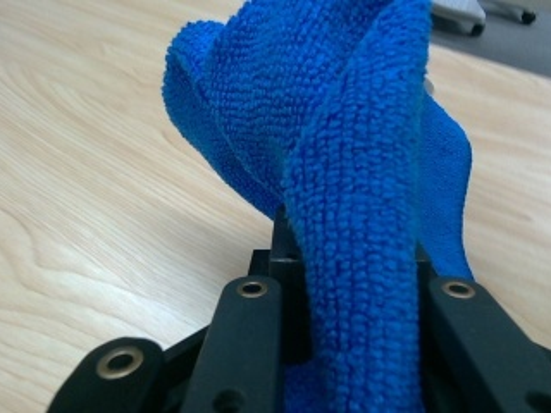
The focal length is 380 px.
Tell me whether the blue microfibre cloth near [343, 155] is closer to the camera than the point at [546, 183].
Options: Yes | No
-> Yes
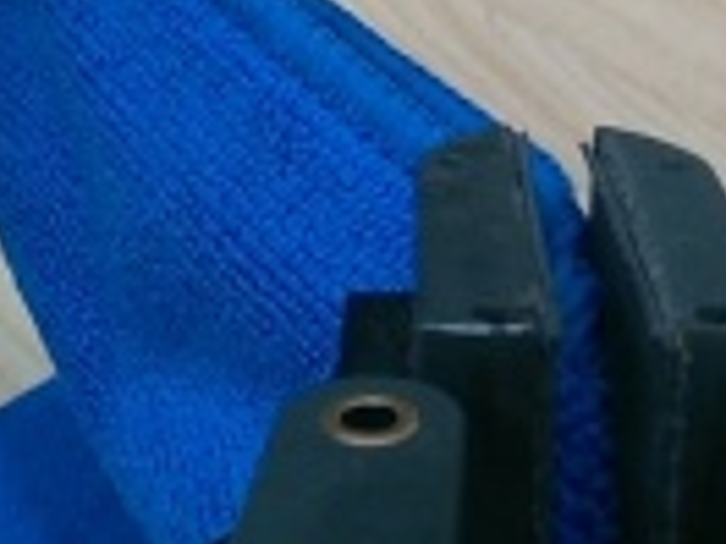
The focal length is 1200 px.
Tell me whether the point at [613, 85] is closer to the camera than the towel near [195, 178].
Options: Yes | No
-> No
